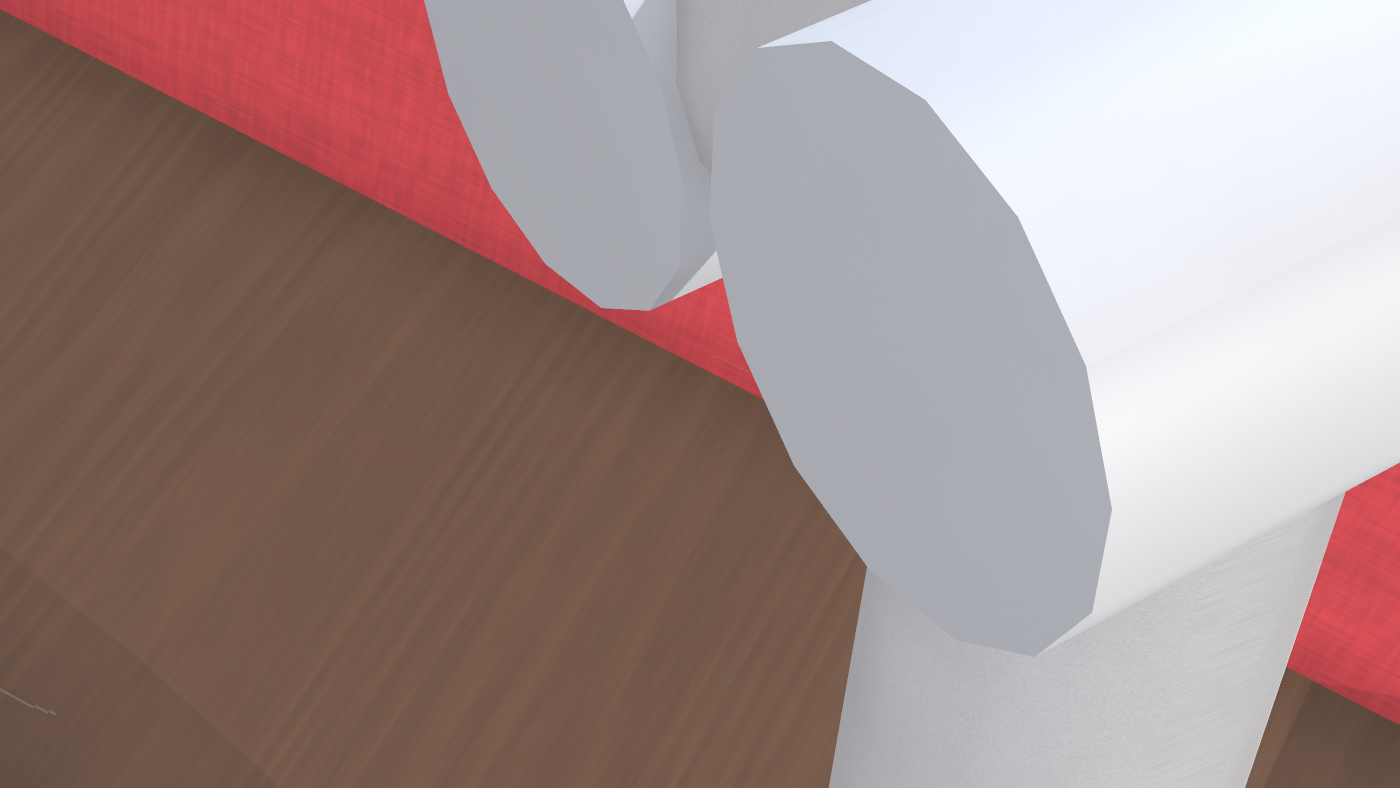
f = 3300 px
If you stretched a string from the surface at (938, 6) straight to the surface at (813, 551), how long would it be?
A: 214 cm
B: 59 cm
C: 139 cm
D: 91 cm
B
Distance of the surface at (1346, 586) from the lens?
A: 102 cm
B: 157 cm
A
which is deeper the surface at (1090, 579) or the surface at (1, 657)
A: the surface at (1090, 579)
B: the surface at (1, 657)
B
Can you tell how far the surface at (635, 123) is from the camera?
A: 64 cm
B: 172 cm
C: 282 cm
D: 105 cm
A
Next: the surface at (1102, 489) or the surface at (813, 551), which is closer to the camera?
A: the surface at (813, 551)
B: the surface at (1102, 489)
B
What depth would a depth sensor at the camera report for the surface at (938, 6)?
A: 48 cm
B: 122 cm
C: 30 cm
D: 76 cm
A
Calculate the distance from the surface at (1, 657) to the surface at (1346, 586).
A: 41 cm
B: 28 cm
A
